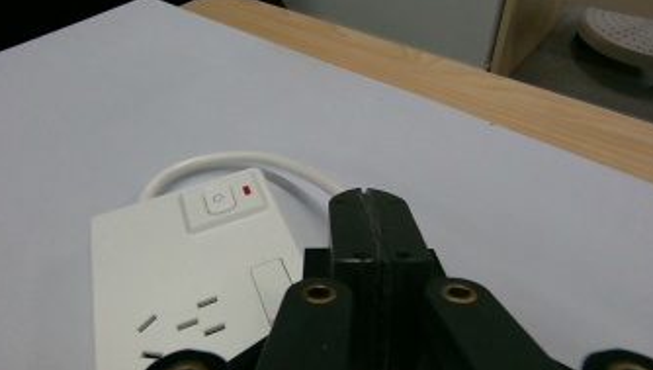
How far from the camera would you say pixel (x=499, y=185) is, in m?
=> I'd estimate 0.24 meters.
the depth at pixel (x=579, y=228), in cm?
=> I'd say 21 centimeters.
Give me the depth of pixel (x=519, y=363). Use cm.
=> Its depth is about 5 centimeters.
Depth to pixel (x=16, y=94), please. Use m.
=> The camera is 0.34 meters from pixel (x=16, y=94).
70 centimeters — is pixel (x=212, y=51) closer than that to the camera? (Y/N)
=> Y.
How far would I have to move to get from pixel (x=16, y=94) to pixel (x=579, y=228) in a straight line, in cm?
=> The distance is about 41 centimeters.
